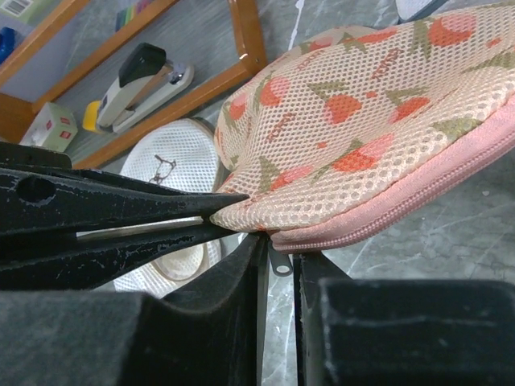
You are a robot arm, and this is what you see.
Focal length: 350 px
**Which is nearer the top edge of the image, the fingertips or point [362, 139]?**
Point [362, 139] is closer to the top edge than the fingertips.

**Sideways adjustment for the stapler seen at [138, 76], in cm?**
It's 17.6cm left.

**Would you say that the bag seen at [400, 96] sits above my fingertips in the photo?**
Yes.

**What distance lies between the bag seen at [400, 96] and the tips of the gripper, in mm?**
Estimated at 82mm.

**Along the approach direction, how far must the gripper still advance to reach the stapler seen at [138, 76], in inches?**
The stapler seen at [138, 76] is 10.7in ahead.

